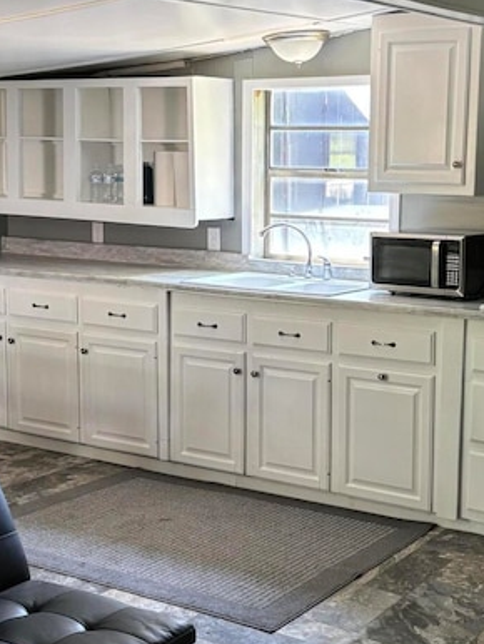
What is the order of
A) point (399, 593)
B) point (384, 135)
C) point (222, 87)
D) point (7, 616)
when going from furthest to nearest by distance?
point (222, 87) > point (384, 135) > point (399, 593) > point (7, 616)

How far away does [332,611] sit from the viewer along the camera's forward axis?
3555mm

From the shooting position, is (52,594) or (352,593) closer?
(52,594)

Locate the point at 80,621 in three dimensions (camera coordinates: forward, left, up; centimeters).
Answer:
(256, 38, -71)

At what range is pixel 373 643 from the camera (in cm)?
332

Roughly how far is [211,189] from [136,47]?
0.79 m

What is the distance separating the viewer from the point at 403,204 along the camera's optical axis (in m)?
4.81

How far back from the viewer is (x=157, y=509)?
4.58 m

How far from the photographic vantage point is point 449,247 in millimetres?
4245

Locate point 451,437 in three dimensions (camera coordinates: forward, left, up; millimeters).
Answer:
(4179, -834, -462)

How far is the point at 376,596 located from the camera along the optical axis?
366 cm

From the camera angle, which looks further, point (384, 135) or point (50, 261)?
point (50, 261)

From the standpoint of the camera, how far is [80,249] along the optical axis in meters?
6.01

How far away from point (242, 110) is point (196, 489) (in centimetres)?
188

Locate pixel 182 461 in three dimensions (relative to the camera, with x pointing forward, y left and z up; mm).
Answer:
(4988, 271, -647)

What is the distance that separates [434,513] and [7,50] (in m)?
2.69

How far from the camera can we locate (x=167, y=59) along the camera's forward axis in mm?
5433

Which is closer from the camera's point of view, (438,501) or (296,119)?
(438,501)

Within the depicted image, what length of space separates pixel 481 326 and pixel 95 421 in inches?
82.3

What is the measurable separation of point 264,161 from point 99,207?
0.89 metres

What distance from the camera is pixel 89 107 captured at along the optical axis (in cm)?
555

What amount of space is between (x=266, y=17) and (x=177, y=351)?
1591 mm

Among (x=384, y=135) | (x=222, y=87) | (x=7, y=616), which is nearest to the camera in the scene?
(x=7, y=616)
